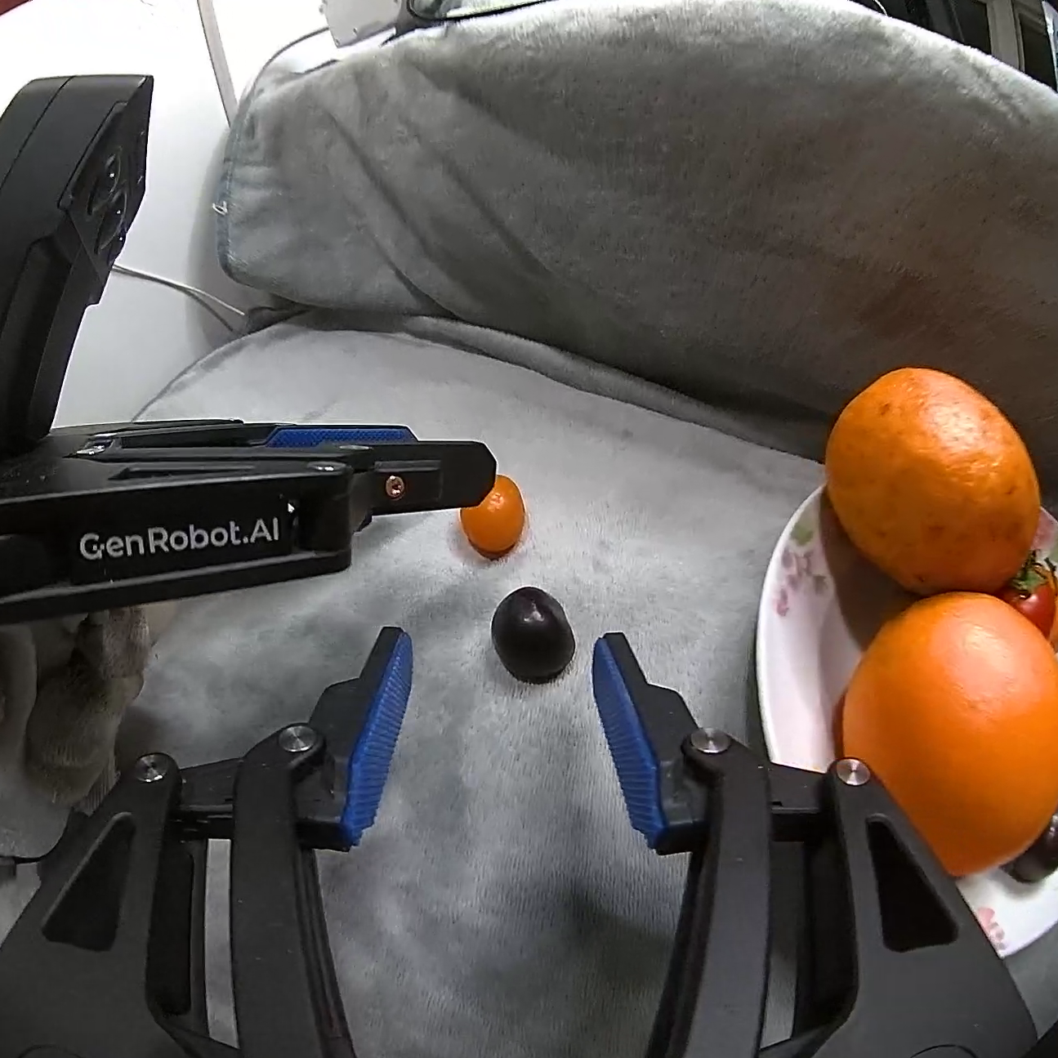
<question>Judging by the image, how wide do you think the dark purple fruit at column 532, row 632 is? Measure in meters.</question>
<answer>approx. 0.02 meters</answer>
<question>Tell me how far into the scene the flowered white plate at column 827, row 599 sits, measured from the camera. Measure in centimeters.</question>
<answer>approx. 13 centimeters</answer>
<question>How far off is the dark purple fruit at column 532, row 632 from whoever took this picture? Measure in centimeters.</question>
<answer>approx. 14 centimeters</answer>
